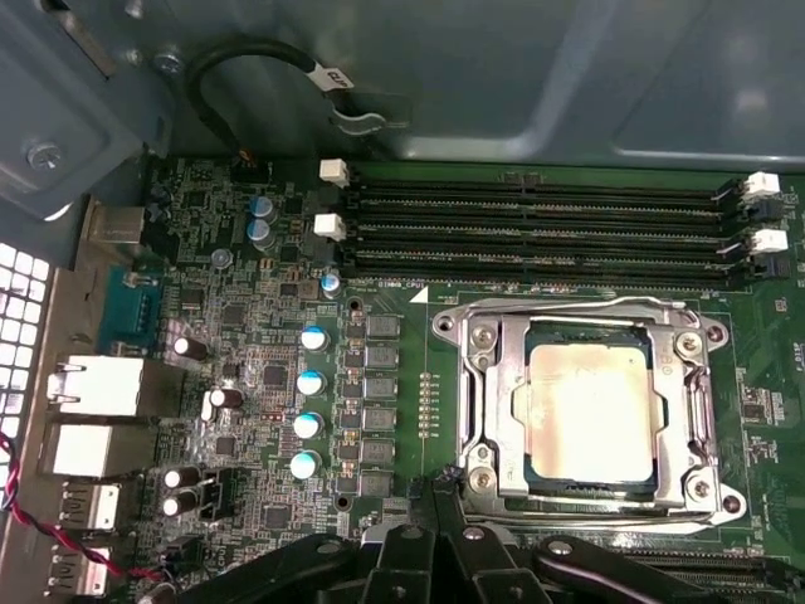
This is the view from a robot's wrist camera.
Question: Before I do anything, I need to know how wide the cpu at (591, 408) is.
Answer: About 0.044 meters

